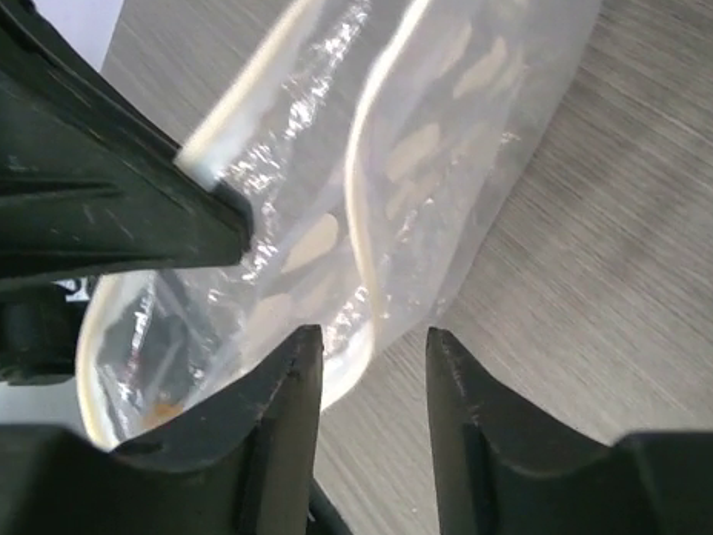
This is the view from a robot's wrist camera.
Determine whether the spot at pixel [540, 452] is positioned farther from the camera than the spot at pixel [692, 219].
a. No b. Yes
a

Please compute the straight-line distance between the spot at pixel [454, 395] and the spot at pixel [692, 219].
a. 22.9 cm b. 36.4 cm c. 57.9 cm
a

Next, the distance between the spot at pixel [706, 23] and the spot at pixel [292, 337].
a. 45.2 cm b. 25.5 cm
b

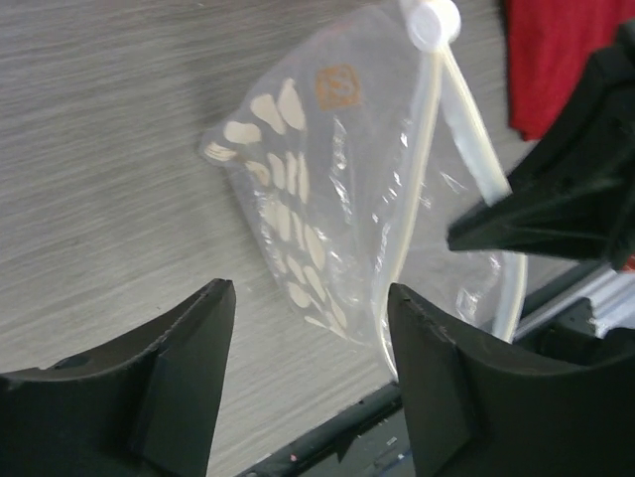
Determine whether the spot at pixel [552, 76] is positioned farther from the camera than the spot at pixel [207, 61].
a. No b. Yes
b

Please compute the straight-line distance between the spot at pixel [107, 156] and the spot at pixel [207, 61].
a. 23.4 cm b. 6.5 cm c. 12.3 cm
c

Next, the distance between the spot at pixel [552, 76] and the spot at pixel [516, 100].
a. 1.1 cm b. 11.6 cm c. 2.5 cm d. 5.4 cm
d

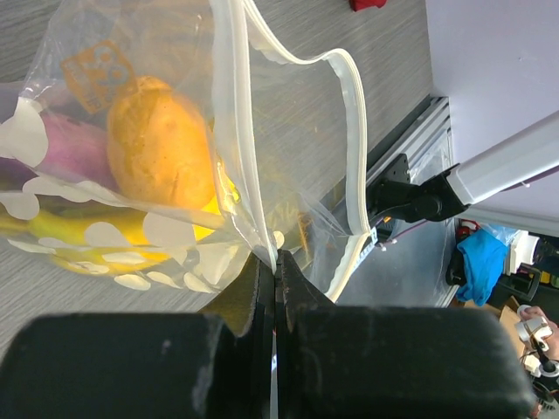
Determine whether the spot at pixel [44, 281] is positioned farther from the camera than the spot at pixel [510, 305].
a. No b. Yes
a

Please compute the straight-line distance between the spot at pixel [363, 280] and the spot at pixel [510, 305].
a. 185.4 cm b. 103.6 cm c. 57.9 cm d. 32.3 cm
b

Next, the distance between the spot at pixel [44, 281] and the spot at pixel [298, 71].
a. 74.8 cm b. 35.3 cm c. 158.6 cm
b

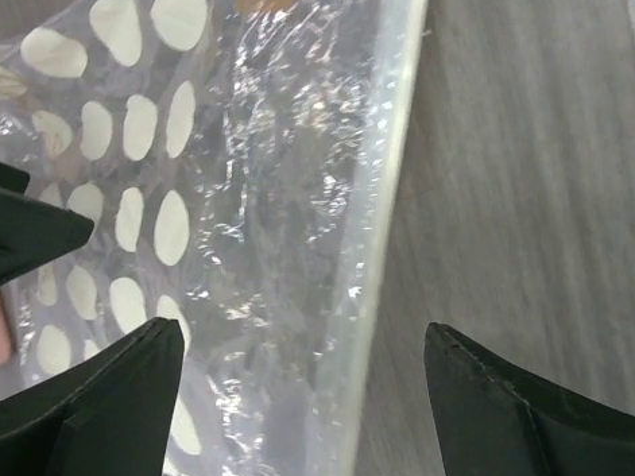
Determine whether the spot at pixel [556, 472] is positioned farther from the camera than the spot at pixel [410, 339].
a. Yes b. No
b

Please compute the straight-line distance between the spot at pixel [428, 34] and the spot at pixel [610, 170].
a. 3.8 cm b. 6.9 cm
b

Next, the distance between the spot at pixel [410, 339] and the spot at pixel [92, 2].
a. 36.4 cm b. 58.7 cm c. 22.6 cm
c

